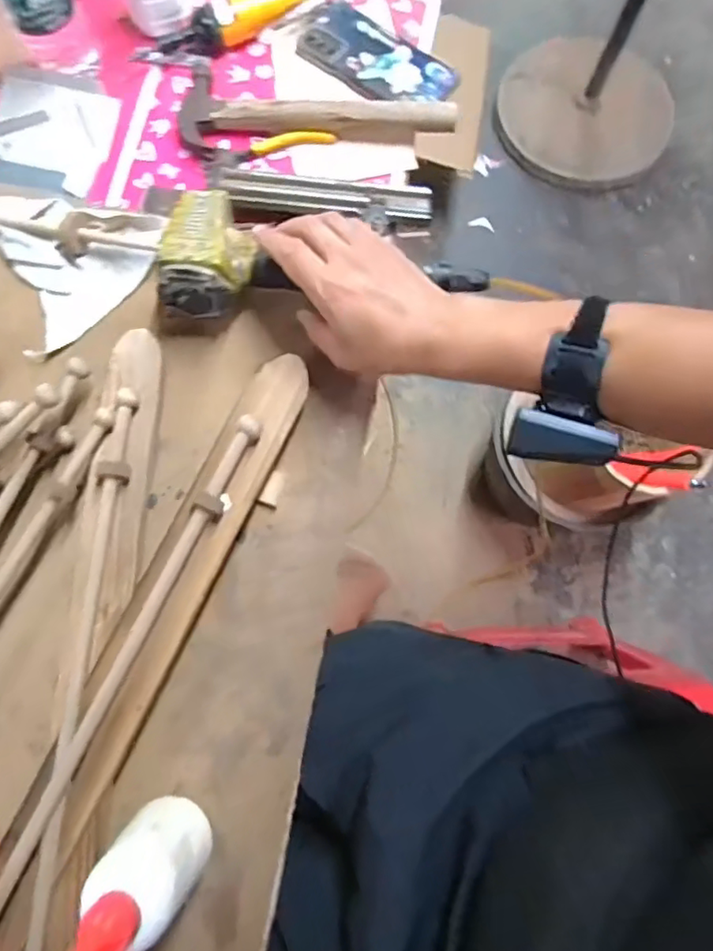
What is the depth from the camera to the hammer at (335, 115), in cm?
57.7
